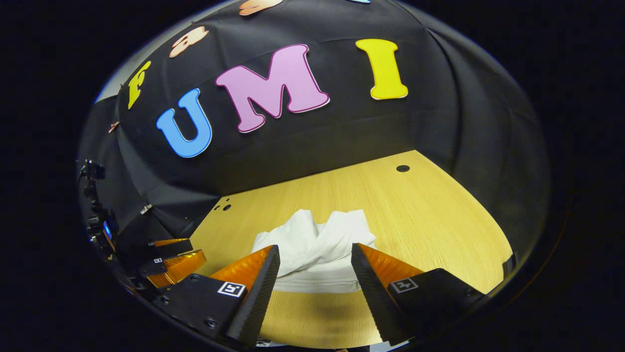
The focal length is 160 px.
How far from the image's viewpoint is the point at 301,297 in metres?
0.240

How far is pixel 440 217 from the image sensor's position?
312 mm

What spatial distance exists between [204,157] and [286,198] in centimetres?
44.6

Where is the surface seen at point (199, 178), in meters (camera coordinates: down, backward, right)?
(0.013, -0.695, -0.599)

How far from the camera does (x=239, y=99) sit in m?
0.467

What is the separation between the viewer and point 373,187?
53.8 centimetres

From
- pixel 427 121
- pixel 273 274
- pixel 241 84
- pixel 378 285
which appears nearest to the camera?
pixel 378 285

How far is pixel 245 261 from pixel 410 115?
761mm

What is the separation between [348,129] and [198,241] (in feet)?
2.821

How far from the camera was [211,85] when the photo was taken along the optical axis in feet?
1.329

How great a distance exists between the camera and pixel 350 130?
0.601 m

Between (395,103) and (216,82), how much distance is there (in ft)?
2.272

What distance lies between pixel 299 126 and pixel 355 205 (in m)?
0.381

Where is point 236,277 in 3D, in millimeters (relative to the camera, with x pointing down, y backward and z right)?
(79, -80, -52)

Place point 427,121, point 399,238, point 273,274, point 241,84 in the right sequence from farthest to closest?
point 427,121, point 241,84, point 399,238, point 273,274

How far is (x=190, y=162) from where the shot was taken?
2.039ft

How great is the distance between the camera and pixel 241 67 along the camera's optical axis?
1.266 ft

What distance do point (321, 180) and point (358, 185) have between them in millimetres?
180

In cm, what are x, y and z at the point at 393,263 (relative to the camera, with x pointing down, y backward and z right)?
(7.6, -9.4, 6.2)

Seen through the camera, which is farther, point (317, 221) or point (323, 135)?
point (323, 135)

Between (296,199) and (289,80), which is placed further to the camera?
(296,199)

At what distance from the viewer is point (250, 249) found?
1.421 ft

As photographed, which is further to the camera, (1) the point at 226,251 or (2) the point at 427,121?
(2) the point at 427,121
